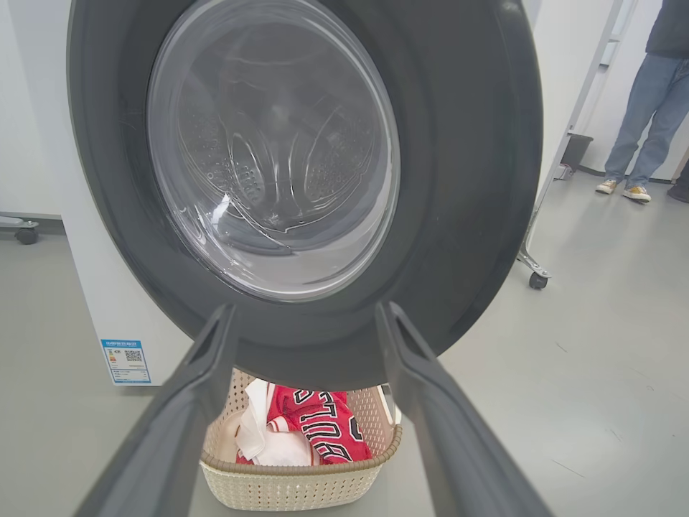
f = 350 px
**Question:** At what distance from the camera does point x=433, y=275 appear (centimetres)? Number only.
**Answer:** 29

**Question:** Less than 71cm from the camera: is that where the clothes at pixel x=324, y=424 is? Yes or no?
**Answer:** Yes.

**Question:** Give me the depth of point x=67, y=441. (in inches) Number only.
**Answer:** 18

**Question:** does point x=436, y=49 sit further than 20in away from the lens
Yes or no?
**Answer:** No.

